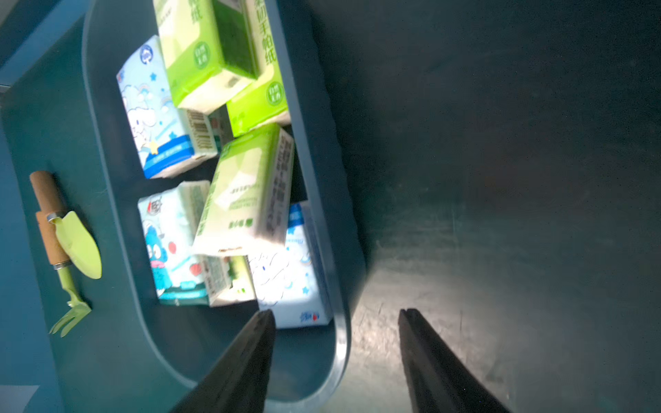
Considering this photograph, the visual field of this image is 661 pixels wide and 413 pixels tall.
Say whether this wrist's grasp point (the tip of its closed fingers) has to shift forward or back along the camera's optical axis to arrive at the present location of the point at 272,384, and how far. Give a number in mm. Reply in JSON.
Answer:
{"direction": "forward", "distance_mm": 27}

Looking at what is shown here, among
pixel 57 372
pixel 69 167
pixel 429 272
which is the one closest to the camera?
pixel 429 272

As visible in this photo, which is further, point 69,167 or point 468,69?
point 69,167

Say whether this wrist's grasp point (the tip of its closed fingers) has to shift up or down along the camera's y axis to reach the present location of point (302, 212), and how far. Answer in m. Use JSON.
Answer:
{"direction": "up", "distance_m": 0.042}

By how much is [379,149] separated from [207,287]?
0.14 meters

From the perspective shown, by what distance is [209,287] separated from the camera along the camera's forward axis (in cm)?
14.9

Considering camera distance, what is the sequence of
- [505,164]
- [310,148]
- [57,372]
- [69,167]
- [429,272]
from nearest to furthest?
[310,148] → [505,164] → [429,272] → [69,167] → [57,372]

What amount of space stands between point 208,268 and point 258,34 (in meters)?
0.14

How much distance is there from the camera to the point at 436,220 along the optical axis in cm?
13.6

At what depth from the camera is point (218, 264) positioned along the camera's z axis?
156mm

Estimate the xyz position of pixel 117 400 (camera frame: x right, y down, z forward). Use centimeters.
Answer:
(-32.1, 28.7, 35.0)

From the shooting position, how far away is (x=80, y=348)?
392 mm

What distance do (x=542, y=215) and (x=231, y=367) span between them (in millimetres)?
147

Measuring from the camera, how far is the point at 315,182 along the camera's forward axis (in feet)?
0.31

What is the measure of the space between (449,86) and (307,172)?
0.09 meters

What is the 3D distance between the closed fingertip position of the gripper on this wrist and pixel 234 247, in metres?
0.07

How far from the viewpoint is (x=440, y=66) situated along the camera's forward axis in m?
0.13

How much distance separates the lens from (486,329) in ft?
0.43

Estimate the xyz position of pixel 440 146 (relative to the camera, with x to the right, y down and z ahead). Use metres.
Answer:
(0.063, -0.027, 0.131)

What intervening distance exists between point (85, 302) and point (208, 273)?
0.38m

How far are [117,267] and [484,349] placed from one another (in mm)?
405

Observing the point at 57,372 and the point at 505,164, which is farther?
the point at 57,372

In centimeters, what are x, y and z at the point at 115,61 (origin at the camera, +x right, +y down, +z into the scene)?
(-15.0, -8.8, 16.1)

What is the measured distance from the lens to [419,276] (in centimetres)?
14.4

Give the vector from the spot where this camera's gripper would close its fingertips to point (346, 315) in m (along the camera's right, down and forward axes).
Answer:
(0.006, -0.005, 0.001)

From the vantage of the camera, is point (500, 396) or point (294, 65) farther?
point (500, 396)

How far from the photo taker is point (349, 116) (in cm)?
15.2
